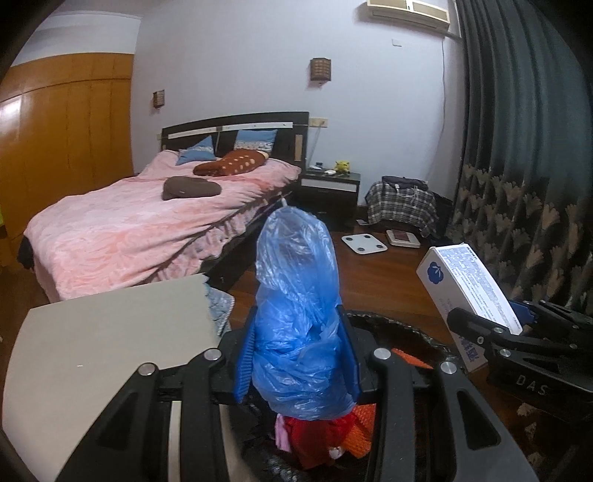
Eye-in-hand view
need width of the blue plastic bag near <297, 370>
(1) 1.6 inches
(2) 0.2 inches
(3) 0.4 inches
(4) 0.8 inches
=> (1) 1.6 inches
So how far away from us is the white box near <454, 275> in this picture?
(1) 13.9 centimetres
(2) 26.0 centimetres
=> (1) 13.9 centimetres
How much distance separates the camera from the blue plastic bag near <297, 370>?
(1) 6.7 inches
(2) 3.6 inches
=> (2) 3.6 inches
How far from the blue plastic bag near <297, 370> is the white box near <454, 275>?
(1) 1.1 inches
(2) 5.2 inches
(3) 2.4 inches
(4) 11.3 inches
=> (2) 5.2 inches
